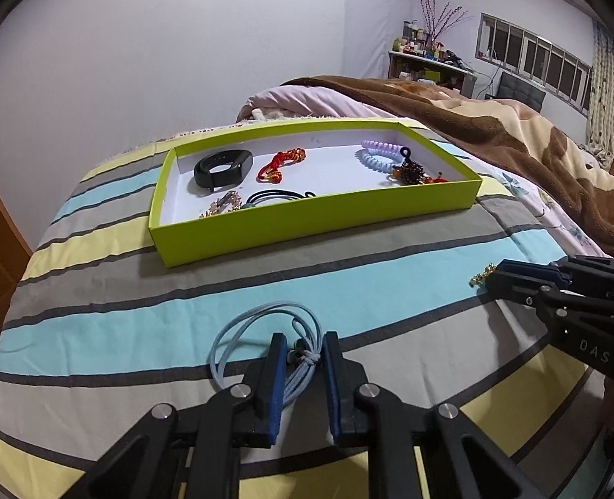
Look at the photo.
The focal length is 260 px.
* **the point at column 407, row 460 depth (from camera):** 43 mm
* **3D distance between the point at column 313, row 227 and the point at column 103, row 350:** 157 mm
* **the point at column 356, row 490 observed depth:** 73 mm
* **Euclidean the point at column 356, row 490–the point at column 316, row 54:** 1835 mm
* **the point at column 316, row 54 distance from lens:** 1319 mm
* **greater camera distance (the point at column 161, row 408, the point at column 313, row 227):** the point at column 313, row 227
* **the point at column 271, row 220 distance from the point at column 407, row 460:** 141 mm
